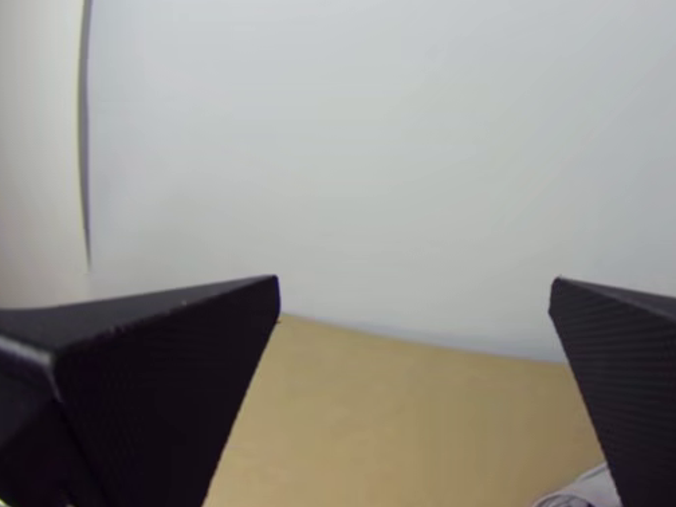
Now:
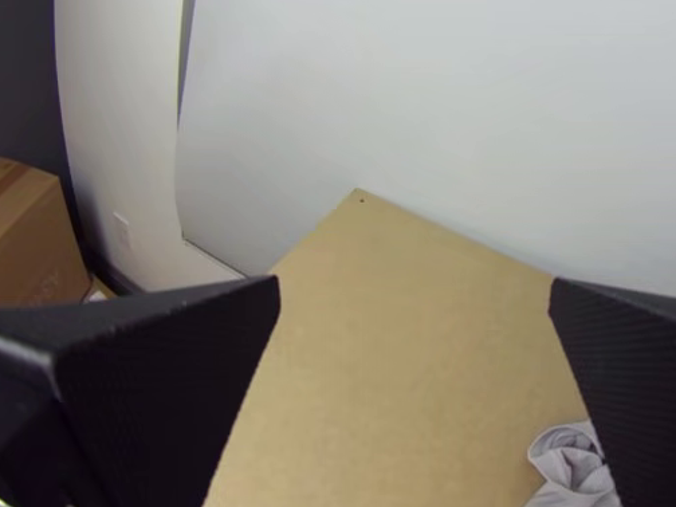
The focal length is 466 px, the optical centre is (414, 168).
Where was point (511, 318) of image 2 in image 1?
[464, 403]
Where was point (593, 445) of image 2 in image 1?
[591, 504]
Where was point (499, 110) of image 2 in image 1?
[403, 197]
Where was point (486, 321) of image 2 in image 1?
[438, 411]
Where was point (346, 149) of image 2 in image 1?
[258, 267]
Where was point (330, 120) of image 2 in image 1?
[236, 239]
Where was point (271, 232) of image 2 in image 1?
hidden
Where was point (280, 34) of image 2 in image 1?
[174, 157]
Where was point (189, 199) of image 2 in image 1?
hidden
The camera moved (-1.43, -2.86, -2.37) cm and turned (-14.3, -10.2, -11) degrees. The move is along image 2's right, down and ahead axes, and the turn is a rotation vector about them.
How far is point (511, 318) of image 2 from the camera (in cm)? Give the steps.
Match in image 1: (464, 403)
Lens distortion: too large to triangulate
Depth ≈ 58.7 cm
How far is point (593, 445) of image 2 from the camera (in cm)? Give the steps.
Match in image 1: (591, 504)
Lens distortion: too large to triangulate
Depth ≈ 42.9 cm
